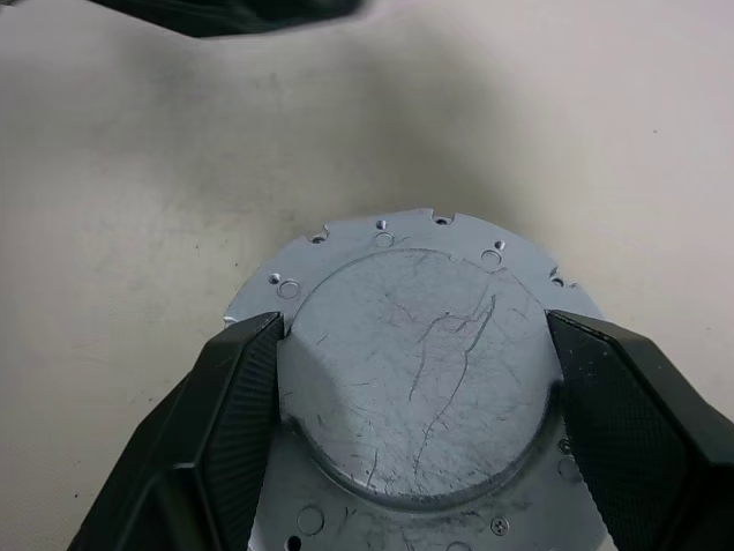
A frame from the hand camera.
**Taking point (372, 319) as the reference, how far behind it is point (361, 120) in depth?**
Looks like 7.1 cm.

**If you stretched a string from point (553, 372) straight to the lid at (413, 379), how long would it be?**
About 2.8 cm apart.

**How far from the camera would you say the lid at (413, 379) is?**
8.9 cm from the camera.

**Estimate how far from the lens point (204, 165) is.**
The depth is 15.9 cm.

